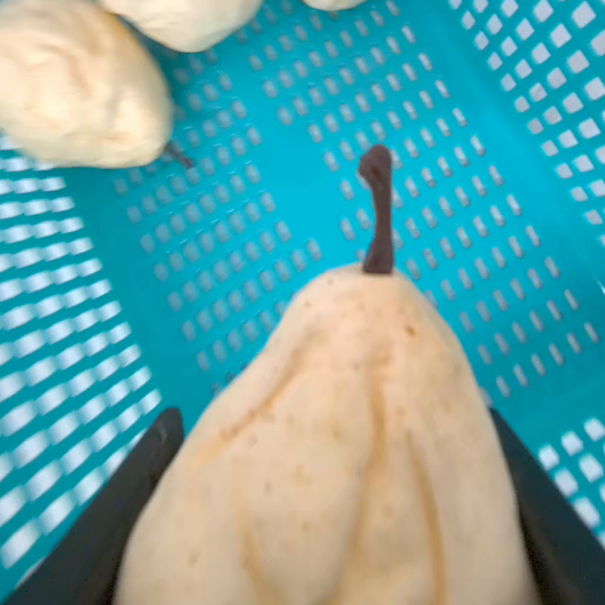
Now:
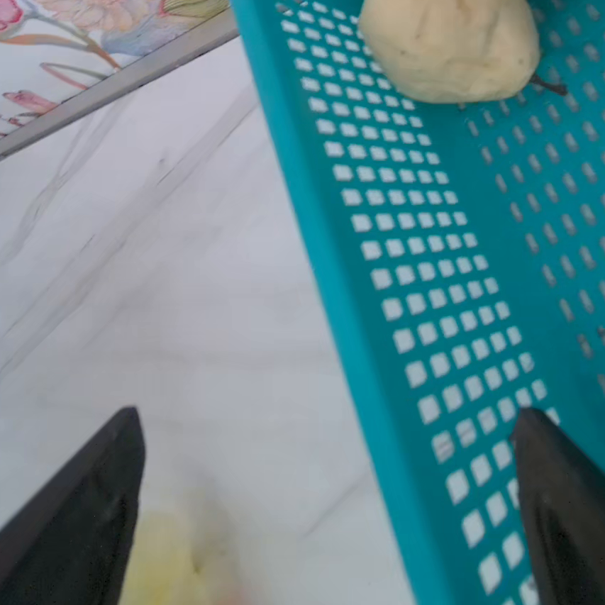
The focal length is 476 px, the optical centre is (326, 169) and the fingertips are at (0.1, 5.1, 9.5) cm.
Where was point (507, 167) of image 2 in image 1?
[153, 227]
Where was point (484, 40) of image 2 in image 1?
[107, 115]
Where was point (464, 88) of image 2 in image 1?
[94, 158]
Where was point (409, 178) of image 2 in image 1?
[31, 259]
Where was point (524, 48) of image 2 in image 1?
[152, 122]
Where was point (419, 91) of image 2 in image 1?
[48, 157]
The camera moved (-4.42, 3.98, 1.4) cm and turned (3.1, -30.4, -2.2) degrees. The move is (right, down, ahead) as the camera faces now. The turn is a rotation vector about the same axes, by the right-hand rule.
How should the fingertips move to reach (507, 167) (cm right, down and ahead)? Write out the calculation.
In image 1: (153, 227)
Lens distortion: small
Without the rotation = (153, 227) rotated by (-3.1, 30.4, 2.2) degrees = (411, 249)
Parallax in x = 411 - 507 = -96 px
Pixels from centre = 411 - 326 = 85 px
Depth = (focal length * move right - pixels from centre * move ahead) / parallax = (476 * (-4.42) - 85 * 1.4) / (-96) = (-2103.92 - 119) / (-96) = -2222.92 / (-96) = 23.2 cm
Right of the camera = (x - centre x) * depth / focal length = (507 - 326) * 23.2 / 476 = 8.8 cm
Down from the camera = (y - centre y) * depth / focal length = (167 - 169) * 23.2 / 476 = -0.1 cm
Offset = (right, down, depth) - fingertips = (8.8, -0.1, 23.2) - (0.1, 5.1, 9.5) = (8.7, -5.2, 13.7) cm
Is that point where the fingertips would close? no
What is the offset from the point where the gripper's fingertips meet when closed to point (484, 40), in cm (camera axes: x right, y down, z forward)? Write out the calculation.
In image 1: (107, 115)
Lens distortion: small
Without the rotation = (107, 115) rotated by (-3.1, 30.4, 2.2) degrees = (375, 142)
Parallax in x = 375 - 484 = -109 px
Pixels from centre = 375 - 326 = 49 px
Depth = (focal length * move right - pixels from centre * move ahead) / parallax = (476 * (-4.42) - 49 * 1.4) / (-109) = (-2103.92 - 68.6) / (-109) = -2172.52 / (-109) = 19.9 cm
Right of the camera: about 6.6 cm
Down from the camera: about -5.0 cm
Offset = (right, down, depth) - fingertips = (6.6, -5.0, 19.9) - (0.1, 5.1, 9.5) = (6.5, -10.1, 10.4) cm
Is that point where the fingertips would close? no
